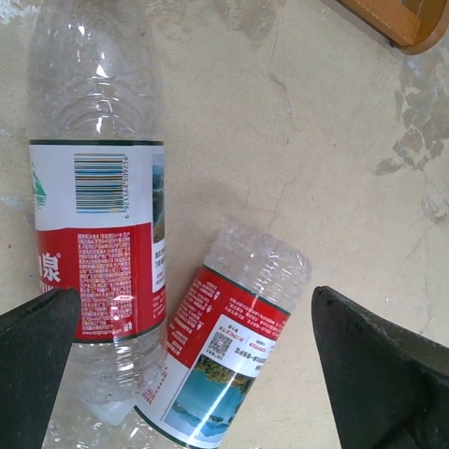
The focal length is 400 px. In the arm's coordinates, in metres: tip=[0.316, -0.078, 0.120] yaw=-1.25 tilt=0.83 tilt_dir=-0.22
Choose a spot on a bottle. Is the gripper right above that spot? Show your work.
Bottle: at (95, 145)
Where the gripper would land: (149, 266)
Gap right in the picture ~ -0.023 m
Gap up in the picture ~ 0.054 m
Picture right, in the arm's axes = (cos(yaw), sin(yaw)) = (cos(-1.25), sin(-1.25)) = (0.315, -0.949)
Picture up, in the arm's axes = (-sin(yaw), cos(yaw)) = (0.949, 0.315)
Move = gap right * picture right + gap up * picture up = -0.023 * (0.315, -0.949) + 0.054 * (0.949, 0.315) = (0.044, 0.039) m
New position = tip + move = (0.316, -0.078) + (0.044, 0.039) = (0.360, -0.039) m
Length of the move = sqrt(0.044**2 + 0.039**2) = 0.059 m
Lined up (within 0.02 m)? 0.059 >= 0.02, so no
